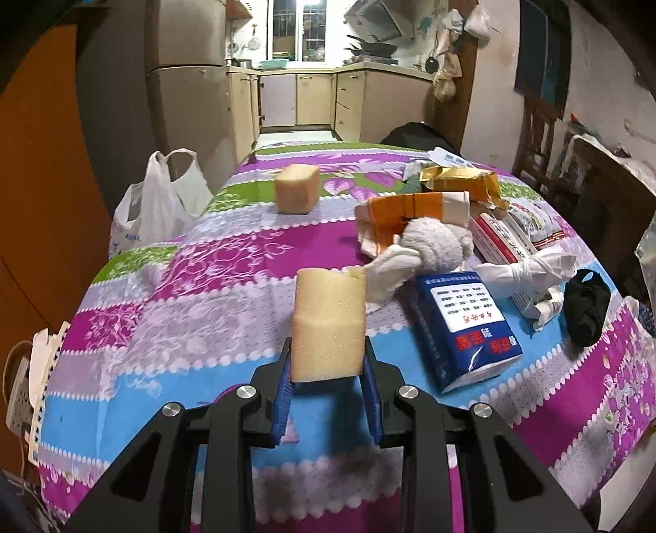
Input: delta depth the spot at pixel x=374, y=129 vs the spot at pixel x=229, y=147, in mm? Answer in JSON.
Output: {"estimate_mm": 355}
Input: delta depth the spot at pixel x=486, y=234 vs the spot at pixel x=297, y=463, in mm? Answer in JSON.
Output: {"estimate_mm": 99}
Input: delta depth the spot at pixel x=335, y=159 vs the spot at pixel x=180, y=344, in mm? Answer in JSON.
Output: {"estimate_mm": 223}
